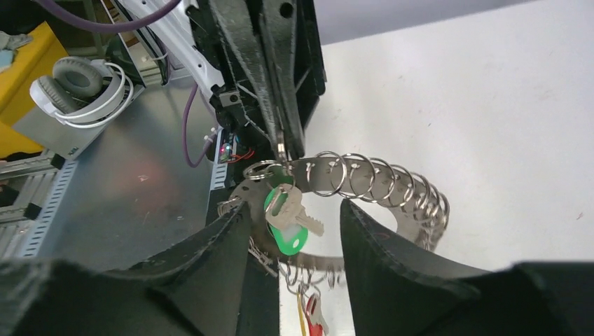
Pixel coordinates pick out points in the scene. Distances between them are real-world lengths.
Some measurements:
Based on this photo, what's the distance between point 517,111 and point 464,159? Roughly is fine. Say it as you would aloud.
Five inches.
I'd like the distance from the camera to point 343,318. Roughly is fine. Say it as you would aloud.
Fifteen inches.
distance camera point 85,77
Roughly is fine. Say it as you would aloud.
Twenty-eight inches.
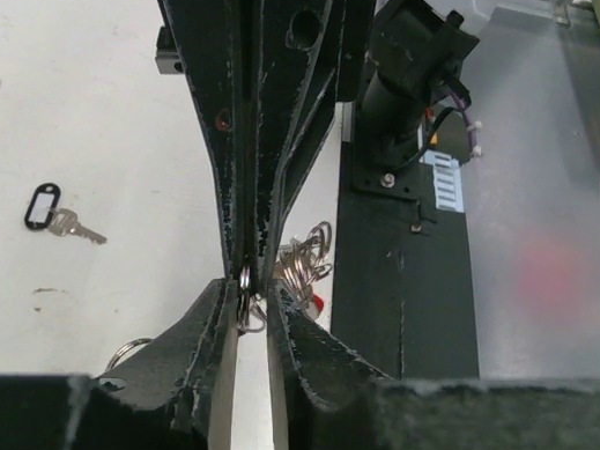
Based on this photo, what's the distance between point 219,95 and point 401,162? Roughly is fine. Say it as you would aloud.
Sixteen inches.
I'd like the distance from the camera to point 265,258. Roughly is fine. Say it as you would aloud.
Six inches.
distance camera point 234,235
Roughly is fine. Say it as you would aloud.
Six inches.
